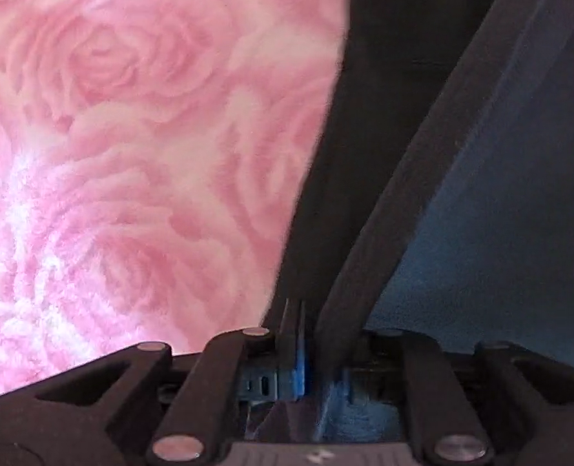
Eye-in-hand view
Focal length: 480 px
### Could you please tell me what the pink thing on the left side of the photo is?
It is a piece of fabric with a rose pattern, which looks like a blanket or bedding.

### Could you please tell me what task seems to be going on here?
Handling or folding cloth

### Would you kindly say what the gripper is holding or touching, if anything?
The gripper appears to be holding the edge of a piece of dark fabric.

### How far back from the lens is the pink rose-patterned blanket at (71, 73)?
Looks like 0.253m.

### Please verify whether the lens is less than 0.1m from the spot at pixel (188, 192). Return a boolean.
false

